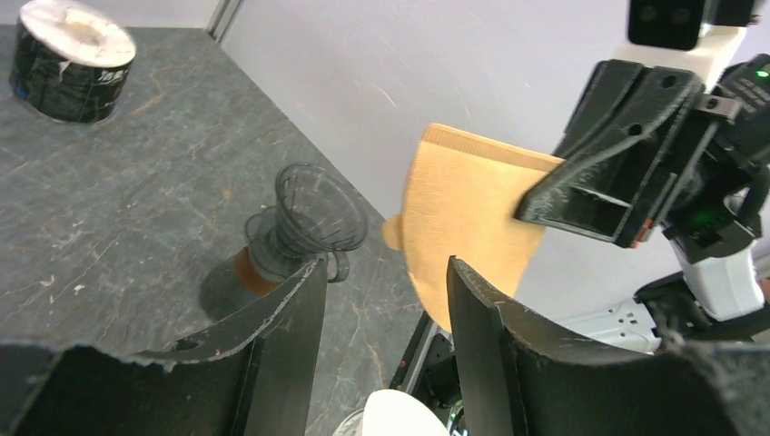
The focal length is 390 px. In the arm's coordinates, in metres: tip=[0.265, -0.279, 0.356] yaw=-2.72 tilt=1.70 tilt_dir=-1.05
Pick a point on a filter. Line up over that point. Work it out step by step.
Filter: pixel (462, 227)
Where the gripper would land: below the picture
Error right in the picture ≈ 0.045 m
Error up in the picture ≈ 0.049 m
Picture right, in the arm's axes = (cos(yaw), sin(yaw)) = (cos(-2.72), sin(-2.72)) = (-0.912, -0.409)
Picture up, in the arm's axes = (-sin(yaw), cos(yaw)) = (0.409, -0.912)
Move = error right × picture right + error up × picture up = 0.045 × (-0.912, -0.409) + 0.049 × (0.409, -0.912) = (-0.021, -0.063) m
Target = tip + move = (0.265, -0.279) + (-0.021, -0.063) = (0.244, -0.342) m
Distance to move = √((-0.021)² + (-0.063)²) = 0.066 m
Lined up already (within 0.02 m)? 0.066 ≥ 0.02, so no
